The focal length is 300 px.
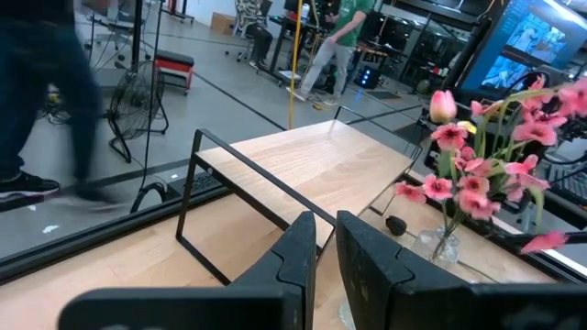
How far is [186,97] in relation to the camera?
10.000 ft

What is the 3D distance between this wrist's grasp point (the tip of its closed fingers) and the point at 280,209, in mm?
217

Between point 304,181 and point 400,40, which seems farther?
point 400,40

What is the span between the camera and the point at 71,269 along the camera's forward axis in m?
0.345

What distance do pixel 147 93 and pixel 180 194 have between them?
180.9 centimetres

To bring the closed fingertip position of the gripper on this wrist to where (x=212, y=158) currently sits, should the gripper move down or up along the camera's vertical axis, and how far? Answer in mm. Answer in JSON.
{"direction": "up", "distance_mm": 32}

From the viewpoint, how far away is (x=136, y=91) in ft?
6.317

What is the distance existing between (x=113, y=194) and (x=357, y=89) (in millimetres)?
3782

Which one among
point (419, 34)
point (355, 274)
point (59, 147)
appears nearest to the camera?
point (355, 274)

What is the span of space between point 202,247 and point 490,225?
0.689m

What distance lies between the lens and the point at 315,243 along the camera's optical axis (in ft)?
0.264

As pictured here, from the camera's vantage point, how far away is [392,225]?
24.53 inches

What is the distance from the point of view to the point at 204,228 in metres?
0.467

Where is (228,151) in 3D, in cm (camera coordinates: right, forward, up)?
(-8.7, 38.7, 2.2)

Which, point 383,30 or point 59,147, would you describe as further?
point 383,30

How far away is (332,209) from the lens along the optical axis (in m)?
0.357

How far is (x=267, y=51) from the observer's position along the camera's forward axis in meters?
4.301

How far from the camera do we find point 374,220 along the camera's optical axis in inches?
25.34

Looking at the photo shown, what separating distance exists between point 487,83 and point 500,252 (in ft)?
2.349

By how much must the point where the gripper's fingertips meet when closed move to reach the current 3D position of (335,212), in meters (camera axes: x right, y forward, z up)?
(0.037, 0.245, -0.033)

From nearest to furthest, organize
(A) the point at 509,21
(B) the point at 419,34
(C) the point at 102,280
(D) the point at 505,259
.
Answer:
(C) the point at 102,280 → (D) the point at 505,259 → (A) the point at 509,21 → (B) the point at 419,34

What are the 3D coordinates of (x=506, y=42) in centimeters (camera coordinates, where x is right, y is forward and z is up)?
(76.2, 106.1, 45.6)

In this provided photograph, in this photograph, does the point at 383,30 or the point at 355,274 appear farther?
the point at 383,30

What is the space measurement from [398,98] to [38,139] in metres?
4.056

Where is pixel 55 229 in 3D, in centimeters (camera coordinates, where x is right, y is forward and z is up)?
(-112.2, 137.0, -28.4)

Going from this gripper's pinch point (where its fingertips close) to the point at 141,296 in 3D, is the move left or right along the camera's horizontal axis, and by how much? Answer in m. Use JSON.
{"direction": "left", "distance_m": 0.028}

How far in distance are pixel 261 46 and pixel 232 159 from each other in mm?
4252
